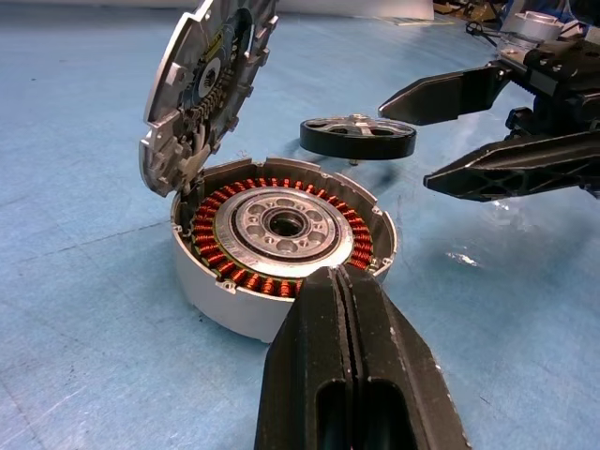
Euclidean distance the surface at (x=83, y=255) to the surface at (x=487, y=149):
184mm
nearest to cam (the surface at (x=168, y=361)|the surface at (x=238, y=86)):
the surface at (x=168, y=361)
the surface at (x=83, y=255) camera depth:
163mm
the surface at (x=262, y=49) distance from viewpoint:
166mm
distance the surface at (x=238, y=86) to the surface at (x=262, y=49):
21mm
